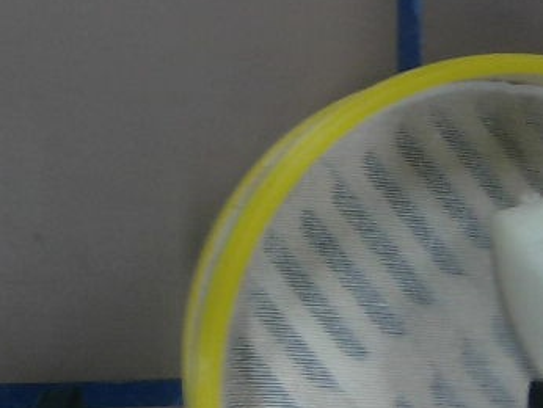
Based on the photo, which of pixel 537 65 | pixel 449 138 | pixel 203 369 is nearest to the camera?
pixel 203 369

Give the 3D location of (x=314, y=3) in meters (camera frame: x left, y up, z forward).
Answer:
(-0.017, 0.081, 0.289)

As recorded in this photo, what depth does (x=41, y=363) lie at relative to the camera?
275mm

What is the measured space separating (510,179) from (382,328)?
0.07 metres

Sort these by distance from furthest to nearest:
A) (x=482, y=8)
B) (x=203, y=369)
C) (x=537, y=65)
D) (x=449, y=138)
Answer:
1. (x=482, y=8)
2. (x=449, y=138)
3. (x=537, y=65)
4. (x=203, y=369)

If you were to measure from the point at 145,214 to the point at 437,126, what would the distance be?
11.6 cm

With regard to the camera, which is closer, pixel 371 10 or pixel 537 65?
pixel 537 65

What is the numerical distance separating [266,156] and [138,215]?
0.05 meters

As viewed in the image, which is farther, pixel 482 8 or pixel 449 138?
pixel 482 8

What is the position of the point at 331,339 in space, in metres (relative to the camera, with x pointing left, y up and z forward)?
(-0.022, -0.049, 0.271)

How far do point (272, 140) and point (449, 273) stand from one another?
0.08 metres

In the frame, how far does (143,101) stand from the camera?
0.916 feet

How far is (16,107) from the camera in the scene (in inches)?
10.69

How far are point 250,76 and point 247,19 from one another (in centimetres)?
2.3

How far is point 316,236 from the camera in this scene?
266 millimetres

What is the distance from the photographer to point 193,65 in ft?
0.93

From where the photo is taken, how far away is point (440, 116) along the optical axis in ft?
0.89

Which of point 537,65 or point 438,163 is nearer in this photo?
point 537,65

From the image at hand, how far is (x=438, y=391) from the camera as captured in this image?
278mm

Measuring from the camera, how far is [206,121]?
28.3 centimetres

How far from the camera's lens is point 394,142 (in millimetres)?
270

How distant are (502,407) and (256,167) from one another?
12.8 cm

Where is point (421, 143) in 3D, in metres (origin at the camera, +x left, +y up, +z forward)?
(-0.056, 0.023, 0.272)
